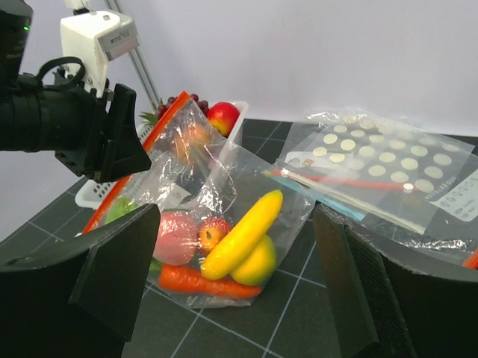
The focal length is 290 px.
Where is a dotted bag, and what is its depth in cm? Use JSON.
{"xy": [381, 168], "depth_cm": 54.1}
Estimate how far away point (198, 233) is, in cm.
39.0
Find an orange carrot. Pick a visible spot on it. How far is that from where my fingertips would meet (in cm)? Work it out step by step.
Where the fingertips would meet: pixel (234, 214), depth ≈ 14.9 cm
Orange carrot: pixel (198, 281), depth ≈ 37.4 cm
Forward = object depth − fingertip depth = 37.4 − 14.9 = 22.5 cm
Right of the fingertips ≈ -5.1 cm
Down from the fingertips ≈ 11.4 cm
Straight-line distance = √(forward² + right² + down²) = √(22.5² + (-5.1)² + 11.4²) = 25.7 cm
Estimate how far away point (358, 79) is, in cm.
63.1
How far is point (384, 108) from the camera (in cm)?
64.2
